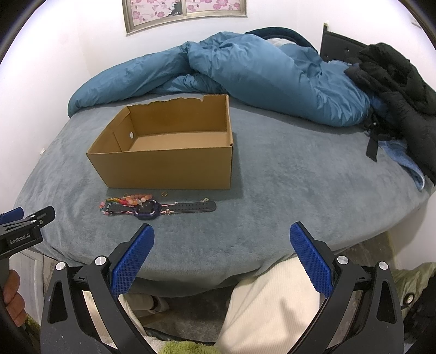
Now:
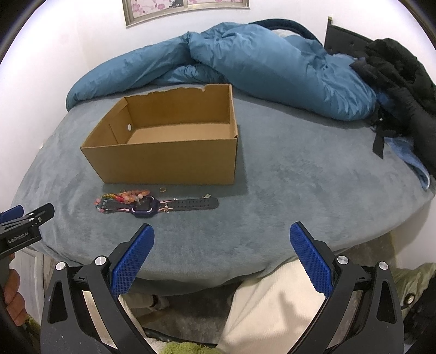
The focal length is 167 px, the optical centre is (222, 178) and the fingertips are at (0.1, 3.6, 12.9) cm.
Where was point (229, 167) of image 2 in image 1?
[226, 173]
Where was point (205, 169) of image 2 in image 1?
[203, 175]
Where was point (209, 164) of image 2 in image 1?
[207, 170]
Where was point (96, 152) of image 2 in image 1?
[101, 159]
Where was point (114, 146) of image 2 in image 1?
[118, 153]
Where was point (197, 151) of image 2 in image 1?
[196, 159]
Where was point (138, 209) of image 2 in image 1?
[141, 212]
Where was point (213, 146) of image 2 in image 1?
[211, 154]
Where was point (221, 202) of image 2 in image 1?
[218, 205]
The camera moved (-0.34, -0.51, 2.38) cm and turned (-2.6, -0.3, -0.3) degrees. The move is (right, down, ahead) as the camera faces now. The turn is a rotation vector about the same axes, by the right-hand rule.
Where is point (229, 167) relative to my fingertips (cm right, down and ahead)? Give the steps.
Match in image 1: (226, 173)
Lens distortion: small
Corrected for the turn = (226, 173) rotated by (2.6, 0.3, 0.3) degrees = (227, 165)
Disparity in x = 227 - 229 = -2 px, too small to triangulate
Depth by eye ≈ 26.9 cm
Right of the camera = (x - centre x) · depth / focal length = (229 - 222) · 26.9 / 167 = 1.1 cm
Down from the camera = (y - centre y) · depth / focal length = (167 - 178) · 26.9 / 167 = -1.8 cm
Offset = (right, down, depth) - fingertips = (1.1, -1.8, 26.9) - (0.1, 3.6, 12.9) = (1.0, -5.4, 14.0) cm
Between the fingers? no
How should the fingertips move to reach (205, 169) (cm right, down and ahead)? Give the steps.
Match in image 1: (203, 175)
Lens distortion: small
Corrected for the turn = (203, 175) rotated by (2.6, 0.3, 0.3) degrees = (204, 167)
Disparity in y = 167 - 169 = -2 px, too small to triangulate
Depth by eye ≈ 27.3 cm
Right of the camera = (x - centre x) · depth / focal length = (205 - 222) · 27.3 / 167 = -2.8 cm
Down from the camera = (y - centre y) · depth / focal length = (169 - 178) · 27.3 / 167 = -1.5 cm
Offset = (right, down, depth) - fingertips = (-2.8, -1.5, 27.3) - (0.1, 3.6, 12.9) = (-2.9, -5.1, 14.4) cm
Between the fingers? no
